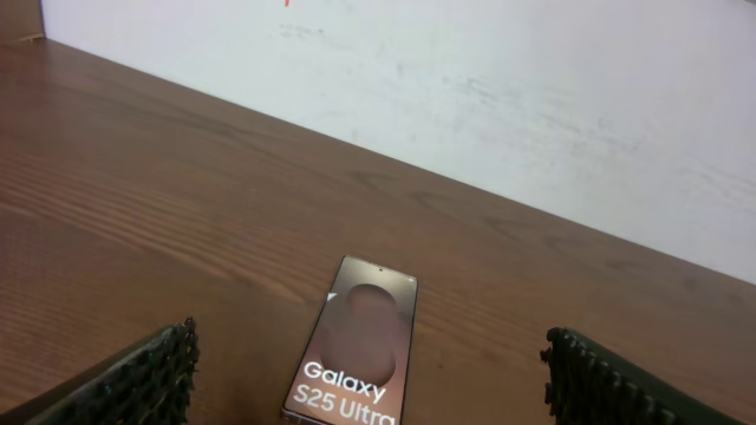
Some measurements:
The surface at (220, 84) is 2.2 centimetres above the work surface.
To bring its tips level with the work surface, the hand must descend 16.5 centimetres.
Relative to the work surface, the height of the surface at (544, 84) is 18.2 centimetres.
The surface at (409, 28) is 18.7 centimetres above the work surface.
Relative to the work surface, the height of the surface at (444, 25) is 20.6 centimetres.
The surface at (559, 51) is 22.7 centimetres above the work surface.
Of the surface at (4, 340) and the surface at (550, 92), the surface at (4, 340) is lower.
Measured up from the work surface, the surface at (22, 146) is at 0.0 centimetres.
